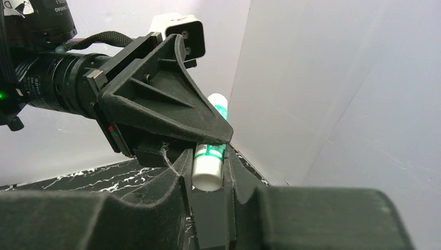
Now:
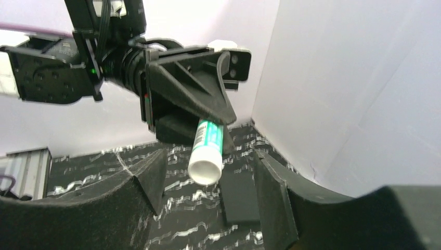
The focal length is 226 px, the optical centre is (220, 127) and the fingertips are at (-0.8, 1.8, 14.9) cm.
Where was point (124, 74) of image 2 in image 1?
[62, 99]
